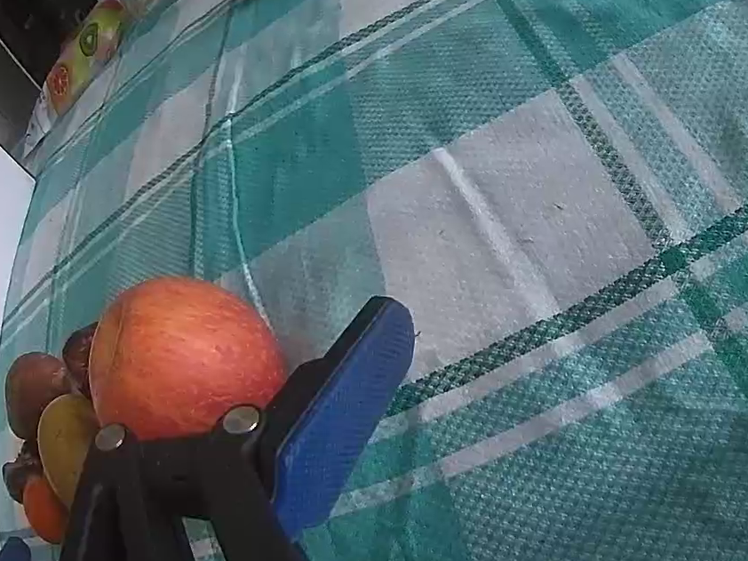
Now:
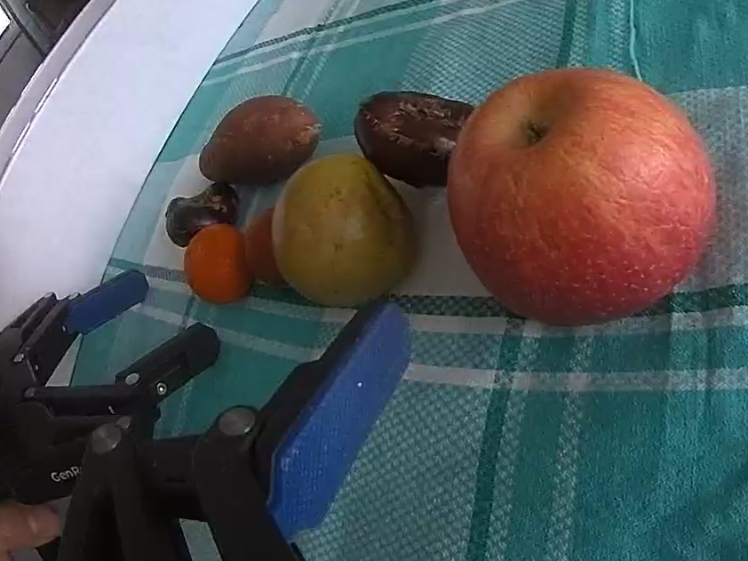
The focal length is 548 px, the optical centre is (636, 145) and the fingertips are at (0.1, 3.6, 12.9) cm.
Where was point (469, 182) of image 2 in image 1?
[98, 406]
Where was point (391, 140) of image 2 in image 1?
[85, 374]
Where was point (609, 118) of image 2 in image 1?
[134, 332]
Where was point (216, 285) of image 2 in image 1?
[50, 528]
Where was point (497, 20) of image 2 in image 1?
[151, 224]
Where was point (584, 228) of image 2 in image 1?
[147, 426]
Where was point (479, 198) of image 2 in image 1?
[102, 418]
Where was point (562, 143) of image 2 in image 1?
[118, 363]
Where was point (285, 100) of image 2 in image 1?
[34, 354]
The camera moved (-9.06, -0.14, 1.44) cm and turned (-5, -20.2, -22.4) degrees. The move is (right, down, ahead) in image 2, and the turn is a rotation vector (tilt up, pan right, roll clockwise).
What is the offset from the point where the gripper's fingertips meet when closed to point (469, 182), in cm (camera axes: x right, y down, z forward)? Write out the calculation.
Match in image 1: (98, 406)
Lens distortion: too large to triangulate
Estimated depth ≈ 12.1 cm
Right of the camera = (x - centre x) · depth / focal length = (469 - 636) · 12.1 / 548 = -3.7 cm
Down from the camera = (y - centre y) · depth / focal length = (182 - 145) · 12.1 / 548 = 0.8 cm
Offset = (right, down, depth) - fingertips = (-3.7, 0.8, 12.1) - (0.1, 3.6, 12.9) = (-3.8, -2.8, -0.8) cm
Between the fingers? no
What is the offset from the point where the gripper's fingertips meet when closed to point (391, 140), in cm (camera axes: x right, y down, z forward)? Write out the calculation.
Match in image 1: (85, 374)
Lens distortion: too large to triangulate
Estimated depth ≈ 16.6 cm
Right of the camera ≈ -8.0 cm
Down from the camera ≈ -0.2 cm
Offset = (right, down, depth) - fingertips = (-8.0, -0.2, 16.6) - (0.1, 3.6, 12.9) = (-8.1, -3.8, 3.7) cm
Between the fingers? no
